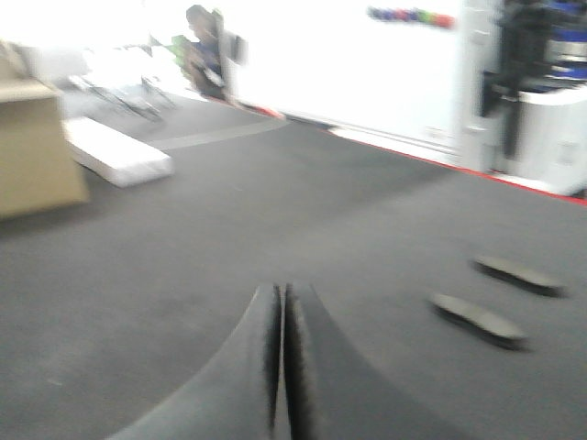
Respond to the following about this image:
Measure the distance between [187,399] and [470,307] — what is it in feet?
1.789

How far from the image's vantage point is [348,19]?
1.326 metres

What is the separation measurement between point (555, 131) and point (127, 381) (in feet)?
5.082

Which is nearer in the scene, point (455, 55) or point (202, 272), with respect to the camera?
point (202, 272)

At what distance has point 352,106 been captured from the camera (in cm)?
139.7

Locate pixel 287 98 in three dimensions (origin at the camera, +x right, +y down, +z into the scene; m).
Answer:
(0.025, -0.380, 1.690)

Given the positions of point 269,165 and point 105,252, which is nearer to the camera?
point 105,252

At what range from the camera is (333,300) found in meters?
0.596

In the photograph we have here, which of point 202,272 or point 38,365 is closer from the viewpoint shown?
point 38,365

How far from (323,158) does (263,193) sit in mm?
290

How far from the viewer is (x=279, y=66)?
1692 mm

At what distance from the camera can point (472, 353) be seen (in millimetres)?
495

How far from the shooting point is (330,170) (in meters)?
1.111

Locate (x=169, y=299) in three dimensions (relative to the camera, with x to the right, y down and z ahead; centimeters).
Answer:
(-15.2, 13.5, 61.9)

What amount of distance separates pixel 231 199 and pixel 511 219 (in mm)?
534

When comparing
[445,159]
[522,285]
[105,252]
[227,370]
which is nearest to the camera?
[227,370]

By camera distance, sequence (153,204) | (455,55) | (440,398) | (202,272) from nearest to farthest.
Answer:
(440,398) → (202,272) → (153,204) → (455,55)

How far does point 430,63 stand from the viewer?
111.9 cm

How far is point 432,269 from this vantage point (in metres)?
0.655

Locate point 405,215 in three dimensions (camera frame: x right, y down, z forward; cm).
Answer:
(23.0, 2.9, 83.4)

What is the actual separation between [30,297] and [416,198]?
2.274 feet

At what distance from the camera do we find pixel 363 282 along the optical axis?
633 millimetres

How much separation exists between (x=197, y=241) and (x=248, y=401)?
0.723 metres
